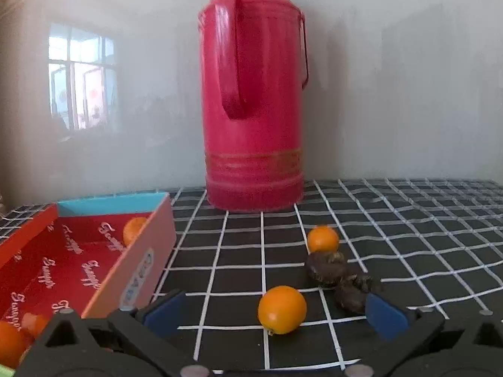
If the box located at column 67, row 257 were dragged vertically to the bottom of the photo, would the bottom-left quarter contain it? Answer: Yes.
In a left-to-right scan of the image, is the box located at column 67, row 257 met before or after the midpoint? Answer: Before.
